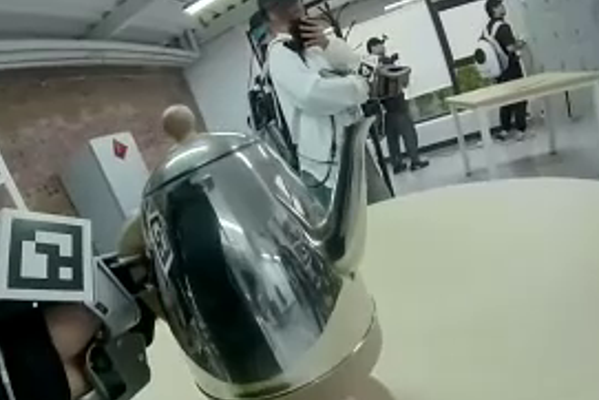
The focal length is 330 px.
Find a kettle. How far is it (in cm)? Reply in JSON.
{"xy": [268, 308], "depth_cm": 19.5}
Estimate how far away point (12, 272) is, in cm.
18.7
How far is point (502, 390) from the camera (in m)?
0.248
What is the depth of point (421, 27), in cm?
381.5
